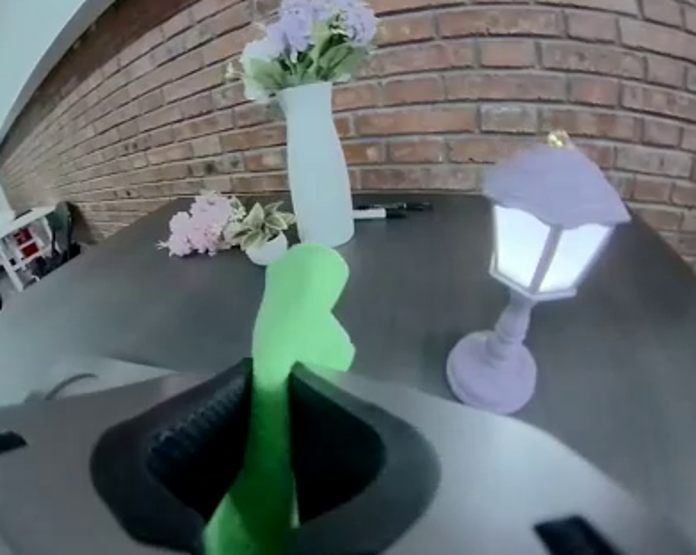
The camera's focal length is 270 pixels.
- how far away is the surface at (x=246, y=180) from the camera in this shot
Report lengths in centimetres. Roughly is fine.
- About 65 cm from the camera.
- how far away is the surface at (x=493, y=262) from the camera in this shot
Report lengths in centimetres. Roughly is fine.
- About 17 cm from the camera.
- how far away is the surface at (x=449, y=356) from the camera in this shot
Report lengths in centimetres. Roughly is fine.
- About 24 cm from the camera.
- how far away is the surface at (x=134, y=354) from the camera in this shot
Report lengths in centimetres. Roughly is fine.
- About 25 cm from the camera.
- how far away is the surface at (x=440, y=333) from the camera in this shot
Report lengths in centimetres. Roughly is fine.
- About 27 cm from the camera.
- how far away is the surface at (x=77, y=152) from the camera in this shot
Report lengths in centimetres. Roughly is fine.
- About 75 cm from the camera.
